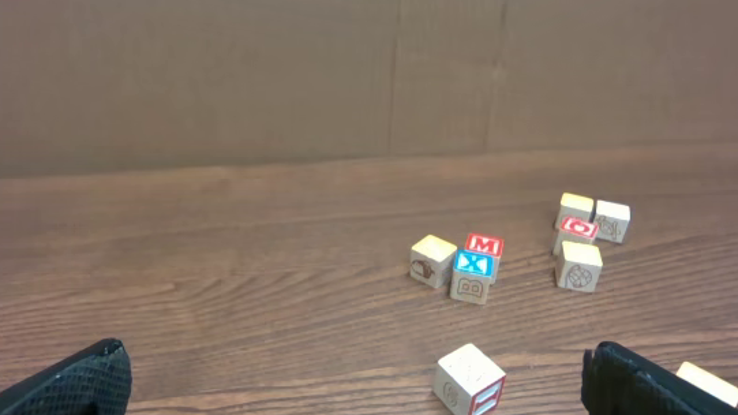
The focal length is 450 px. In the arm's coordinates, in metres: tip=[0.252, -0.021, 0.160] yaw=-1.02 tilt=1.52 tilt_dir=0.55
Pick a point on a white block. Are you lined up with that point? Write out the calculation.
White block: pixel (469, 380)
Spot straight below the gripper: below the image
Gap right in the image: about 0.074 m
Gap up in the image: about 0.115 m
Image right, in the arm's axes = (cos(yaw), sin(yaw)) = (cos(-1.02), sin(-1.02)) = (0.523, -0.852)
Image up, in the arm's axes = (-sin(yaw), cos(yaw)) = (0.852, 0.523)
Move = gap right * image right + gap up * image up = 0.074 * (0.523, -0.852) + 0.115 * (0.852, 0.523) = (0.137, -0.003) m
New position = tip + move = (0.252, -0.021) + (0.137, -0.003) = (0.389, -0.024) m
Length of the move = sqrt(0.137^2 + (-0.003)^2) = 0.137 m
Lined up (within 0.02 m)? 0.137 >= 0.02, so no
